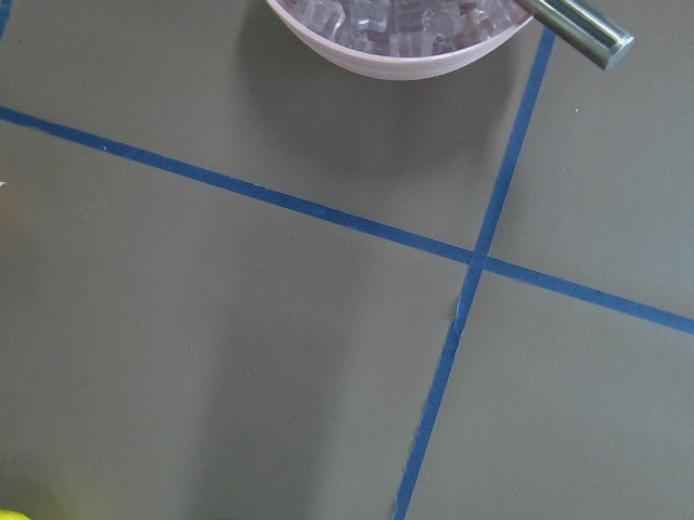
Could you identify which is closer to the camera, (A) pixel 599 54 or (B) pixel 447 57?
(A) pixel 599 54

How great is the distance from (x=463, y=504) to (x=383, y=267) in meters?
0.18

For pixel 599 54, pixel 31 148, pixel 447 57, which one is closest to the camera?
pixel 599 54

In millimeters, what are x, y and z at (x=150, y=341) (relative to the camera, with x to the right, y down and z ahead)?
(-145, 61, 368)

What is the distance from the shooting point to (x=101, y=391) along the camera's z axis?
1.206 feet

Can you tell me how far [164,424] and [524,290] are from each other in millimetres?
277

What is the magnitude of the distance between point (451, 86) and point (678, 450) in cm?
30.3

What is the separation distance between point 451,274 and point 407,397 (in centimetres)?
9.3

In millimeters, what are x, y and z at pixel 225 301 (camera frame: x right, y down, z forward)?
(-90, 32, 367)

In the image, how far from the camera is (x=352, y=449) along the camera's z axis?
1.173 ft

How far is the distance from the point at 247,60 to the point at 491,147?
192 millimetres

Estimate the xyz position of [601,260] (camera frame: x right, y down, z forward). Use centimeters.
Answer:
(18.0, 0.2, 35.6)

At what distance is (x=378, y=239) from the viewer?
0.36m

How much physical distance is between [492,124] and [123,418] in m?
0.34

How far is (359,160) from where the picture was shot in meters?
0.37

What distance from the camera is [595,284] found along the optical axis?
0.36 metres

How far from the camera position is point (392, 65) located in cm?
28.0

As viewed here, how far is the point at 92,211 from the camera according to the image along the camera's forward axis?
375 millimetres

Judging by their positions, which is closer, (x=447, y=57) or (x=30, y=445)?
(x=447, y=57)

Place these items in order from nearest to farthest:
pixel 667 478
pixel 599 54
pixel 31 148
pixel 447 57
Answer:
pixel 599 54 → pixel 447 57 → pixel 667 478 → pixel 31 148

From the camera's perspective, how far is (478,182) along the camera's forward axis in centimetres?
36.3

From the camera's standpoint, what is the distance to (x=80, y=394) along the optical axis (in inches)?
14.50
